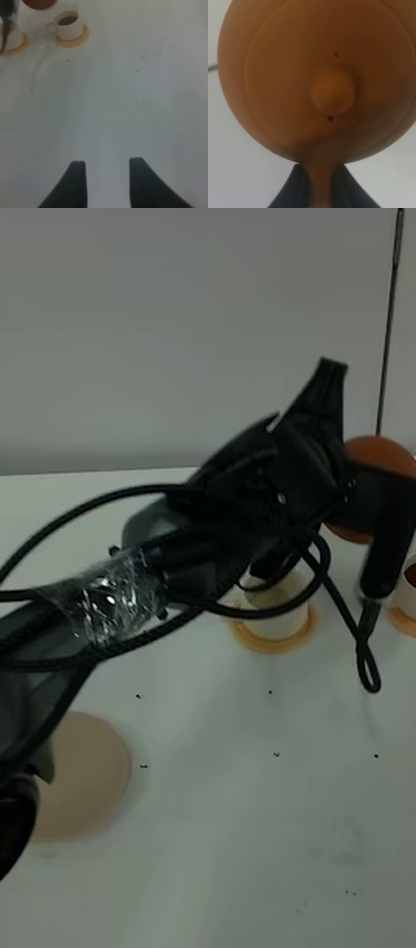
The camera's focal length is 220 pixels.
Q: In camera terms, does the TCP go up or down to point at the filled teacup at <69, 24>?
A: up
B: down
A: A
Q: so is the filled teacup at <69, 24> left of the tool tip or what
A: Yes
B: No
A: A
Q: How far into the scene is the filled teacup at <69, 24>, counting from the camera?
A: 13.4 centimetres
B: 24.1 centimetres
C: 43.4 centimetres
A: C
